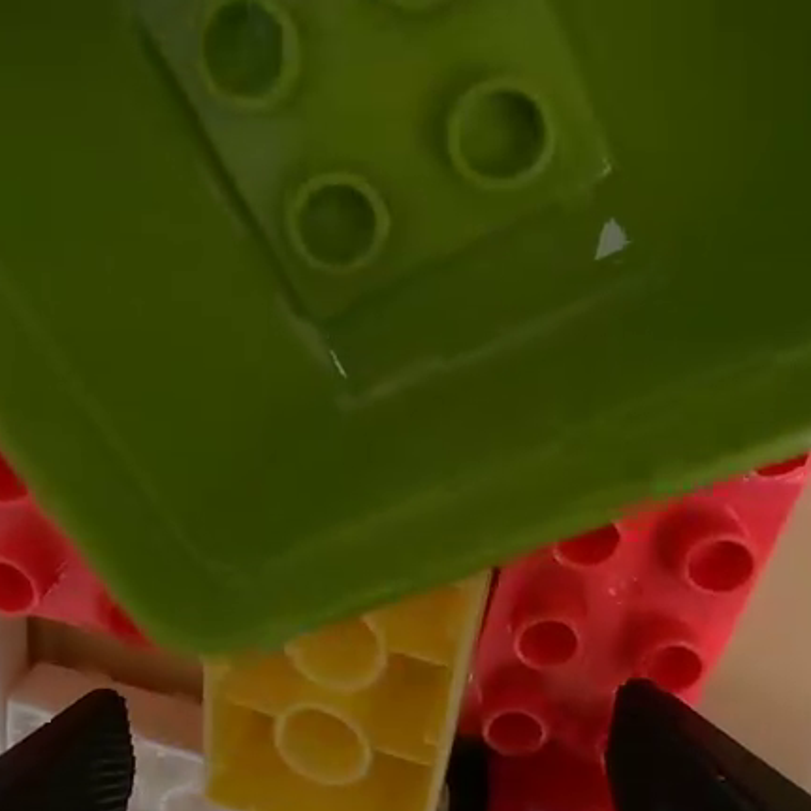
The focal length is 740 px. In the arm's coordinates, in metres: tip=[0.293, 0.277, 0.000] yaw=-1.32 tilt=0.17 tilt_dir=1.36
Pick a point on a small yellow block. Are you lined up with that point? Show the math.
Small yellow block: at (324, 734)
Going straight down, the gripper lands at: (371, 725)
Offset right in the picture ~ -0.006 m
Offset up in the picture ~ 0.002 m
Picture right, in the arm's axes = (cos(yaw), sin(yaw)) = (cos(-1.32), sin(-1.32)) = (0.248, -0.969)
Picture up, in the arm's axes = (-sin(yaw), cos(yaw)) = (0.969, 0.248)
Move = offset right * picture right + offset up * picture up = -0.006 * (0.248, -0.969) + 0.002 * (0.969, 0.248) = (0.000, 0.006) m
New position = tip + move = (0.293, 0.277) + (0.000, 0.006) = (0.293, 0.283) m
Distance to move = sqrt(0.000**2 + 0.006**2) = 0.006 m
Lined up (within 0.02 m)? 0.006 < 0.02, so yes
